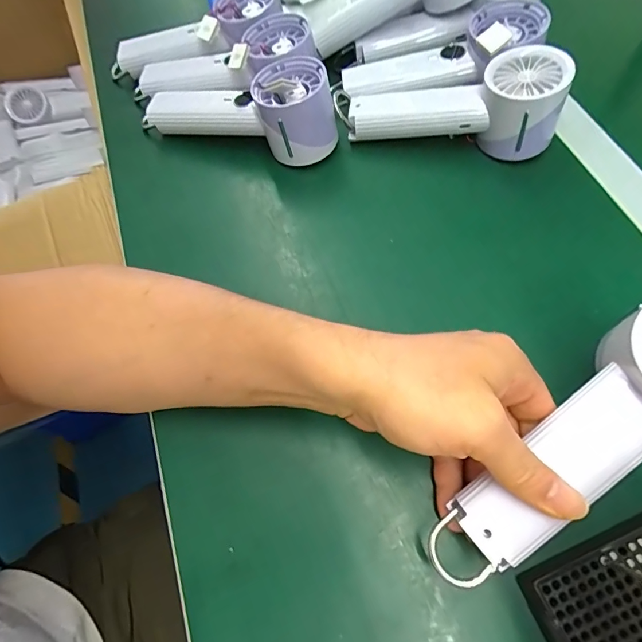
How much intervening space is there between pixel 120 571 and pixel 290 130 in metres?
0.445

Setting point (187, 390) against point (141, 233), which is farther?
point (141, 233)

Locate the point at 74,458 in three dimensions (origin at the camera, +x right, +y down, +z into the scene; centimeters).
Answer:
(-61.1, 34.1, 101.6)

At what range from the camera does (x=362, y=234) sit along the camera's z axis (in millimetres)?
332

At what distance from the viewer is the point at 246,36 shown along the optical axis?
0.368 m

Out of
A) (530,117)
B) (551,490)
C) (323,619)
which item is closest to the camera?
(551,490)

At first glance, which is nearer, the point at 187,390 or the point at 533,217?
the point at 187,390

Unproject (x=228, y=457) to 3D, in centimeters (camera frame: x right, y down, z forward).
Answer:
(-6.1, 9.0, 27.1)

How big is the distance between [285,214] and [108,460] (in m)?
0.964

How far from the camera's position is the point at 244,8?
39.1 centimetres

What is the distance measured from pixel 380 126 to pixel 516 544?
32.8 centimetres

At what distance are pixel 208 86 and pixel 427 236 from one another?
9.54 inches

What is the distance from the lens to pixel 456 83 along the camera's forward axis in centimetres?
35.3

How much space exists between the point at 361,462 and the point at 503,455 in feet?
0.334

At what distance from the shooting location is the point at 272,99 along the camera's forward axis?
337 mm

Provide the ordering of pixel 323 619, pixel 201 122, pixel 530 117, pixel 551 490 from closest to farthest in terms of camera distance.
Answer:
pixel 551 490, pixel 323 619, pixel 530 117, pixel 201 122

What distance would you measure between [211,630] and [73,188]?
0.387 metres

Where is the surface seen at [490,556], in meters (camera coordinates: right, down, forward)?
(0.084, 0.116, 0.202)

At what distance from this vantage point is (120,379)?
0.812ft

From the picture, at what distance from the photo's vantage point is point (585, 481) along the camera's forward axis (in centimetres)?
19.8

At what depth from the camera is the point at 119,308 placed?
0.243 meters

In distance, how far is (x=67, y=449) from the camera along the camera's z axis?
3.304 feet

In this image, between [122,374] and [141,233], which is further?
[141,233]
